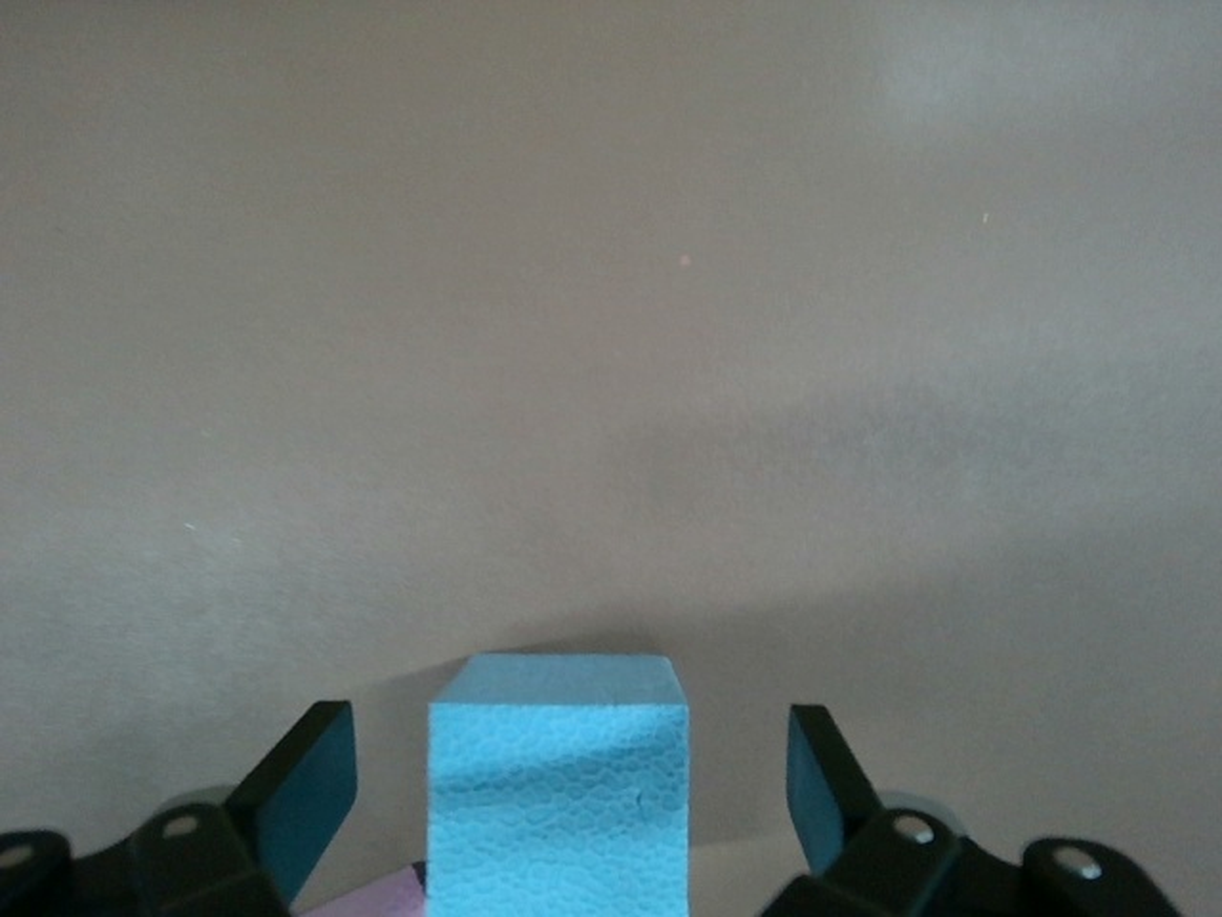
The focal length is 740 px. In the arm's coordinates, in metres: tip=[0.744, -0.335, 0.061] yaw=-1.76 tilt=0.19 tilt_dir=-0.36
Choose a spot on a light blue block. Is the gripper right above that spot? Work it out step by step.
Light blue block: at (556, 780)
Going straight down, the gripper lands at: (570, 743)
Error right in the picture ~ -0.004 m
Error up in the picture ~ -0.008 m
Picture right, in the arm's axes = (cos(yaw), sin(yaw)) = (cos(-1.76), sin(-1.76)) = (-0.188, -0.982)
Picture up, in the arm's axes = (-sin(yaw), cos(yaw)) = (0.982, -0.188)
Move = error right * picture right + error up * picture up = -0.004 * (-0.188, -0.982) + (-0.008) * (0.982, -0.188) = (-0.007, 0.005) m
Target = tip + move = (0.744, -0.335) + (-0.007, 0.005) = (0.737, -0.330) m
Length of the move = sqrt((-0.007)**2 + 0.005**2) = 0.009 m
Lined up (within 0.02 m)? 0.009 < 0.02, so yes
